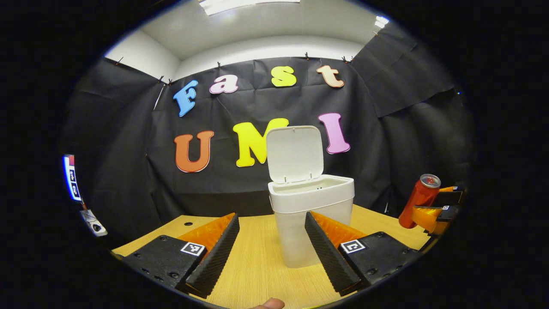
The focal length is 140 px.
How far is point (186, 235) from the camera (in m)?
0.08
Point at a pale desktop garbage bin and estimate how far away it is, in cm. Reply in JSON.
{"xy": [324, 200], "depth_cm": 22.7}
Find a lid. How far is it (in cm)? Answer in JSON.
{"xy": [294, 142], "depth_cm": 42.2}
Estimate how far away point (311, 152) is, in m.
0.43
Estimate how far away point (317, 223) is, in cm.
11.7
